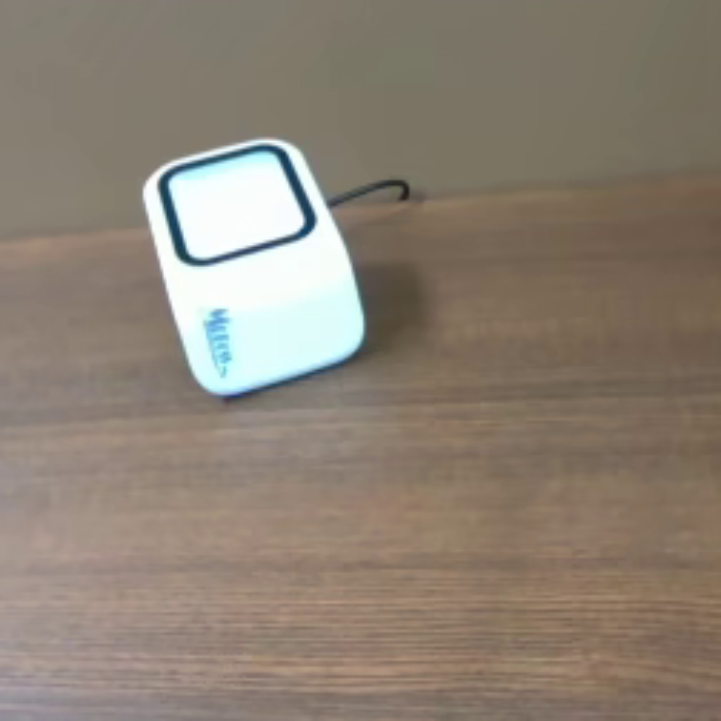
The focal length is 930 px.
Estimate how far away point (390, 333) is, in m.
0.491
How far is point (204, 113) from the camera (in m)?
0.627
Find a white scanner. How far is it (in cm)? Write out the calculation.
Position in the image: (253, 256)
Edges: (166, 288), (339, 240)
Span in pixels = √((339 − 166)² + (288 − 240)²) = 180 px
Physical span ≈ 8.8 cm
Distance = focal length × physical span / span in pixels = 930 × 8.8 / 180 = 45.5 cm
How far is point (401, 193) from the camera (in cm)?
63.8
